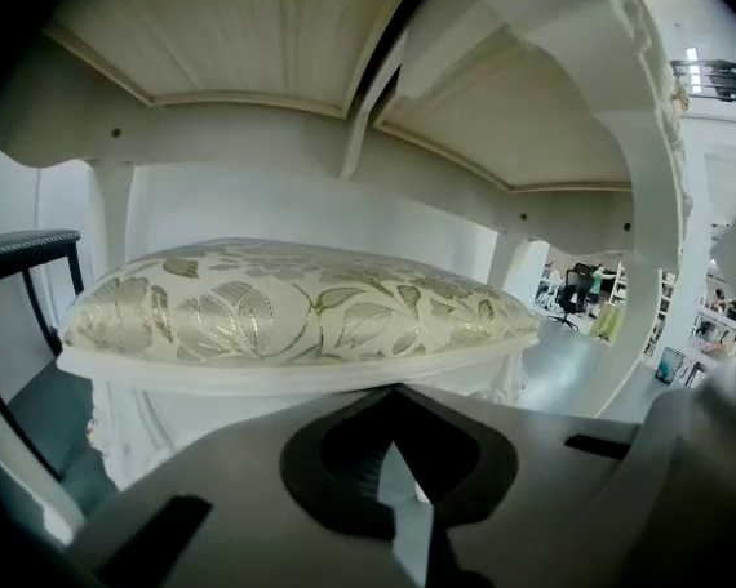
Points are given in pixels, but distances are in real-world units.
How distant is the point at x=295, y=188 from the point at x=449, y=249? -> 393 mm
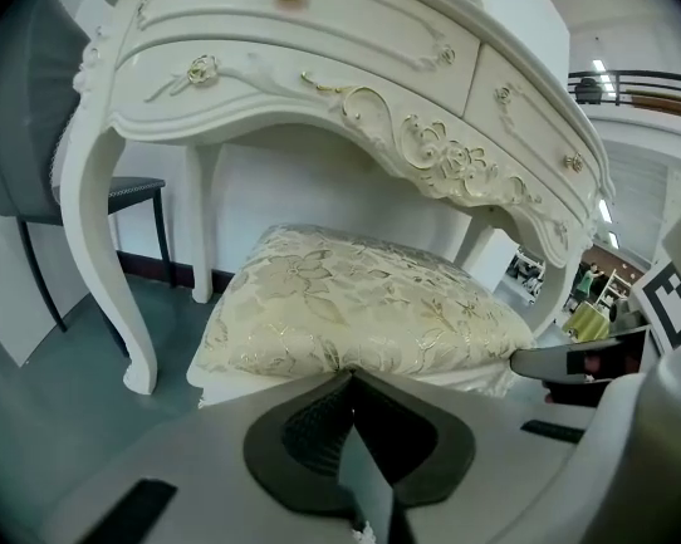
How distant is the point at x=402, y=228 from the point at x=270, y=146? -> 489 mm
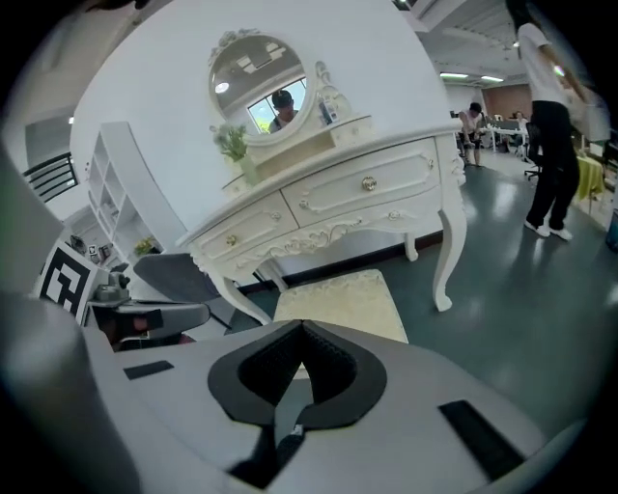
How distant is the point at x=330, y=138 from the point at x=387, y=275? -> 817 mm
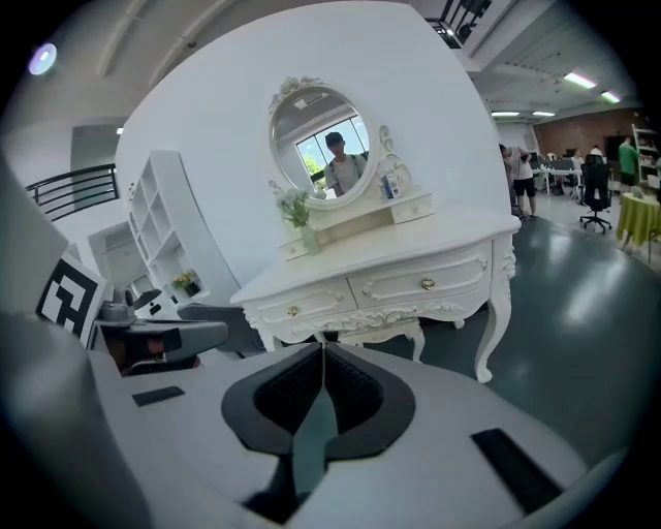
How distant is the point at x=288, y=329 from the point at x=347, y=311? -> 232 mm
